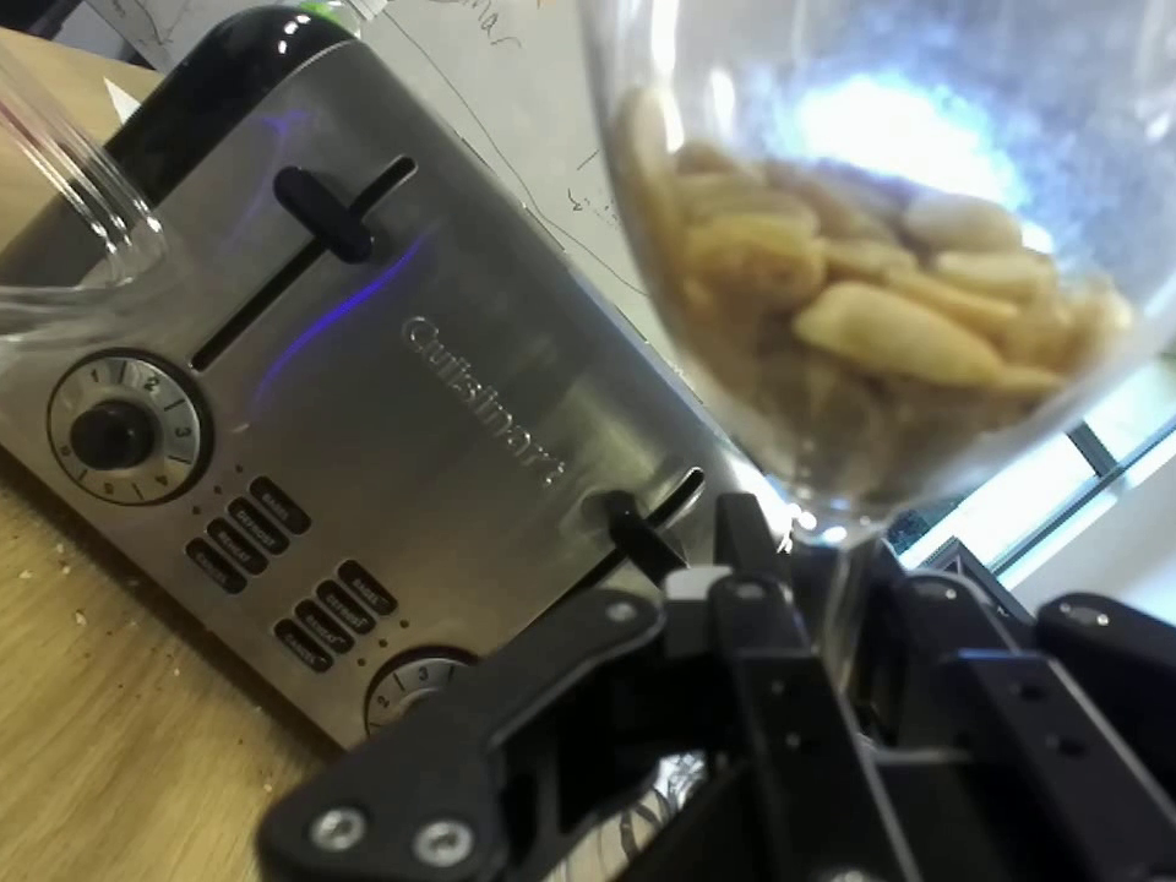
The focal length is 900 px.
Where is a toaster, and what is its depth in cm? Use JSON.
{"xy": [375, 420], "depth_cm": 29.6}
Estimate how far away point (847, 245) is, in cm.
11.3
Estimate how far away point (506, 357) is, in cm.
29.5
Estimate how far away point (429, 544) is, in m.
0.306
